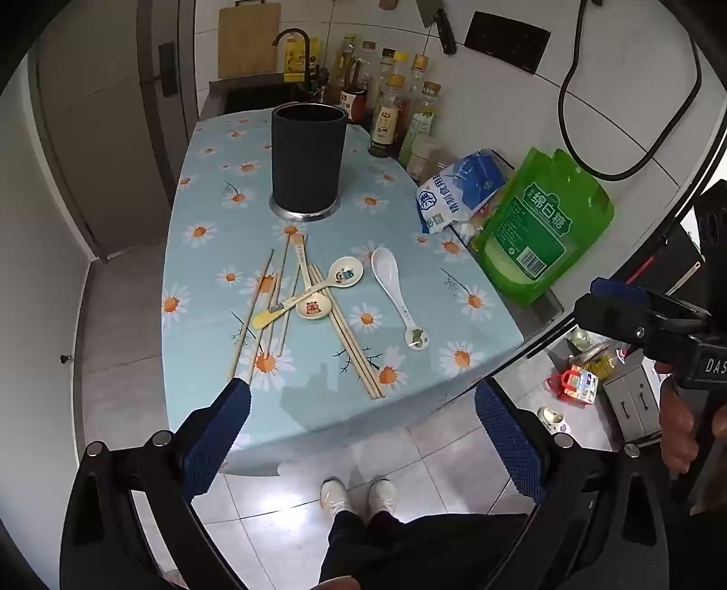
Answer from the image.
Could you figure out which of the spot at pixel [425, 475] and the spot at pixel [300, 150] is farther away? spot at pixel [425, 475]
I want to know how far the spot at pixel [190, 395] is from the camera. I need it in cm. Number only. 24.9
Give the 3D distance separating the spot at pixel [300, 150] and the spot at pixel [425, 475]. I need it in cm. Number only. 120.4
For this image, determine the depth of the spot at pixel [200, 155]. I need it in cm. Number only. 50.0
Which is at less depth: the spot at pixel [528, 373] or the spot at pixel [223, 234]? spot at pixel [223, 234]
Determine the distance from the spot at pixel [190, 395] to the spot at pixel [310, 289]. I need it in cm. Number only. 19.0
